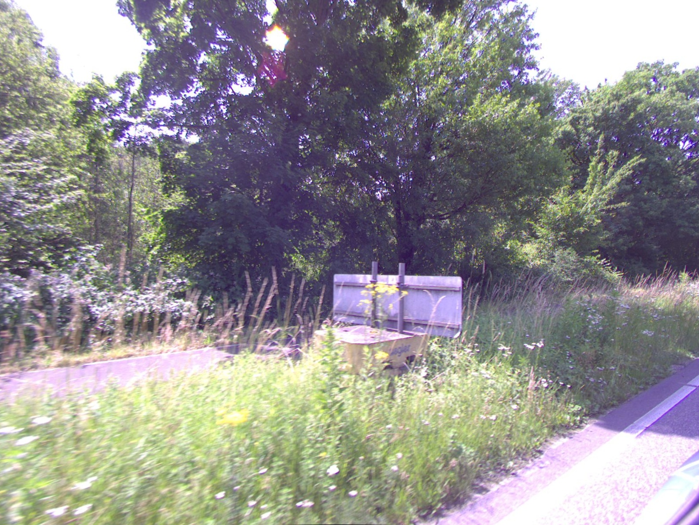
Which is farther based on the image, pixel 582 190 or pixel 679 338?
pixel 582 190

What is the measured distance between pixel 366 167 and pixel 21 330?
928 cm

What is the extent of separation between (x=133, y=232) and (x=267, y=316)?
15.7 m

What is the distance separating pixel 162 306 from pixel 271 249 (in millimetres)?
2991

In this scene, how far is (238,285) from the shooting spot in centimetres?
1067

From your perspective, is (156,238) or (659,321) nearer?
(659,321)

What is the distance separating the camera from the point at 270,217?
38.0ft

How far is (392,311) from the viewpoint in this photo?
5.13 m

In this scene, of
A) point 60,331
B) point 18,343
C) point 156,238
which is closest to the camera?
point 18,343

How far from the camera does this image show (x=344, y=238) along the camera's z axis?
1519 centimetres

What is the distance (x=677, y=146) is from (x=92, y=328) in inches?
1496

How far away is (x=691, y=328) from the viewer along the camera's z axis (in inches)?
330

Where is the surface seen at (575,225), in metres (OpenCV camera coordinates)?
(12.10, -1.90, 23.53)

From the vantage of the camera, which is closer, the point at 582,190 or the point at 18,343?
the point at 18,343

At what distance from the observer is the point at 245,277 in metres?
10.9

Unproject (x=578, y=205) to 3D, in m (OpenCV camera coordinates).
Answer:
(12.26, -2.94, 23.54)

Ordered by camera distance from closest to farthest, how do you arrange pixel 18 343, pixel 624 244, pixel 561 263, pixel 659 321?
pixel 18 343
pixel 659 321
pixel 561 263
pixel 624 244

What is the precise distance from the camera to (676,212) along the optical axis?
2877 centimetres

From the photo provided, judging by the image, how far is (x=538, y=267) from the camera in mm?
20176

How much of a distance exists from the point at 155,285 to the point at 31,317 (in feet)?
6.85

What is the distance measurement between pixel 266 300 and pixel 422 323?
4.06 m

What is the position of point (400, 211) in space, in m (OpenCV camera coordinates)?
(2.21, -2.16, 19.04)

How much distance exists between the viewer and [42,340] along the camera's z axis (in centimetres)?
766
